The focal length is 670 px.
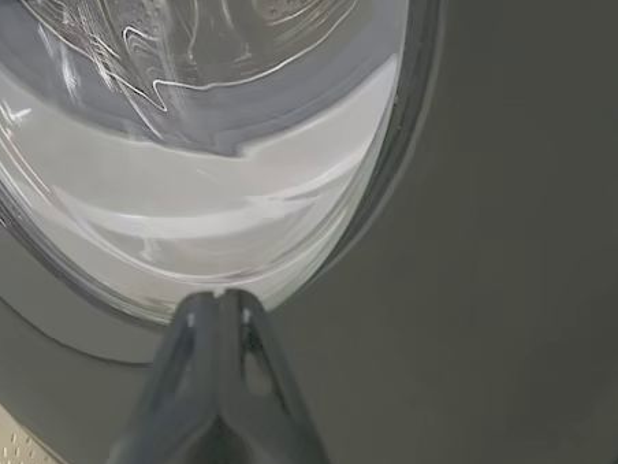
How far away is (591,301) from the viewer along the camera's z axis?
13.1 centimetres

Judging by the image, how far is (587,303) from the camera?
131 millimetres

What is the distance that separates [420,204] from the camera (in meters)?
0.148

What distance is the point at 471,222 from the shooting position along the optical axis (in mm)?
141

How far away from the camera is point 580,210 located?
12.7 centimetres

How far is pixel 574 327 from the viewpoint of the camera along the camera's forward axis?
0.135 meters

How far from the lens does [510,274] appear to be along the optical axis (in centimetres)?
14.0

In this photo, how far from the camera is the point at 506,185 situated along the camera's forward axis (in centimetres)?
13.4

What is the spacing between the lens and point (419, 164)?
14.5cm
